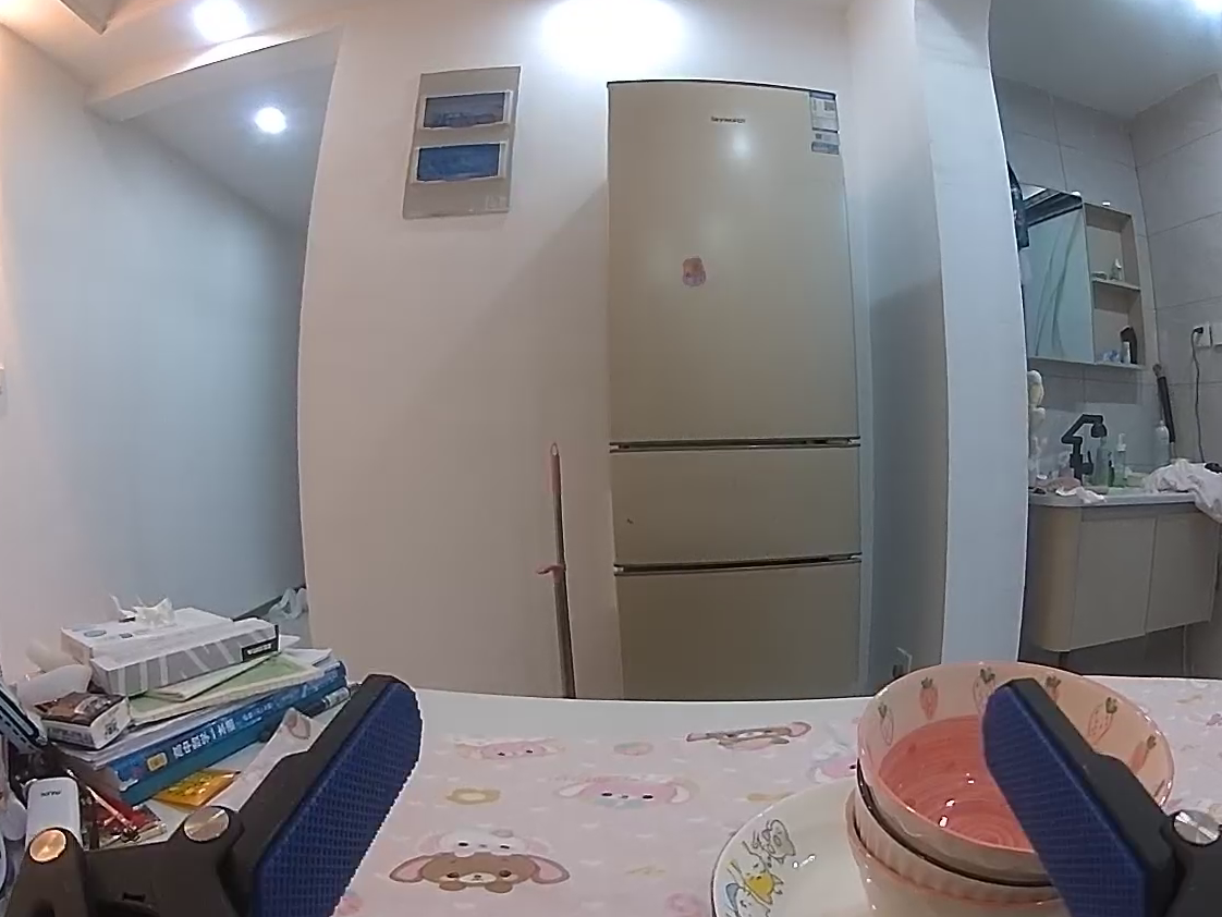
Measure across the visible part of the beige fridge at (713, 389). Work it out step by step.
Real size ~ 50.8 cm
Endpoints: (610, 391), (856, 387)
Apparent size = sqrt((856 - 610)**2 + (391 - 387)**2) = 246 px
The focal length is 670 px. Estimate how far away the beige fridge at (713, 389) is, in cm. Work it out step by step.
Depth = focal length * real size / apparent size = 670 * 50.8 / 246 = 138.4 cm
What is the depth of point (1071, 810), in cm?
7.3
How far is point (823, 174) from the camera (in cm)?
133.7
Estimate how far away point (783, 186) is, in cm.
132.6
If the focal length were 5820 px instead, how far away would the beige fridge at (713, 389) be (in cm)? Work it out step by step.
Depth = focal length * real size / apparent size = 5820 * 50.8 / 246 = 1201.9 cm
